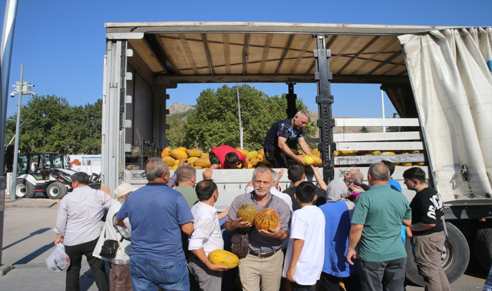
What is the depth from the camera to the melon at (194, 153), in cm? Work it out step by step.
Edge pixels: (186, 153), (202, 152)
Real size across the line of sight: about 31.4 cm
Apparent size = sqrt((202 - 186)^2 + (153 - 152)^2) = 16 px
Focal length: about 320 px
Depth = focal length * real size / apparent size = 320 * 31.4 / 16 = 628.0 cm
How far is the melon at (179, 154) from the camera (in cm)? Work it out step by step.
Edge pixels: (169, 155), (186, 152)
Real size across the line of sight: about 34.0 cm
Apparent size = sqrt((186 - 169)^2 + (155 - 152)^2) = 17 px
Depth = focal length * real size / apparent size = 320 * 34.0 / 17 = 640.0 cm
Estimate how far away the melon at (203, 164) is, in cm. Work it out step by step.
Edge pixels: (193, 165), (210, 162)
Real size across the line of sight: about 32.5 cm
Apparent size = sqrt((210 - 193)^2 + (165 - 162)^2) = 17 px
Depth = focal length * real size / apparent size = 320 * 32.5 / 17 = 611.8 cm
